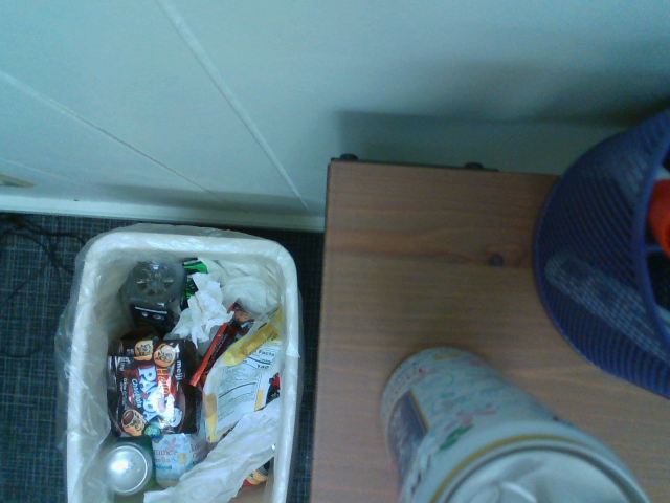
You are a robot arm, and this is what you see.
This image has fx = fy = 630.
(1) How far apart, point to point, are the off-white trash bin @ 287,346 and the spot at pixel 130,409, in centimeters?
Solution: 20.1cm
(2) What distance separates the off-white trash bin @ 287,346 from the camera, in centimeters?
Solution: 65.3cm
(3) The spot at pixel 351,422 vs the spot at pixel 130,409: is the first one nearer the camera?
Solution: yes
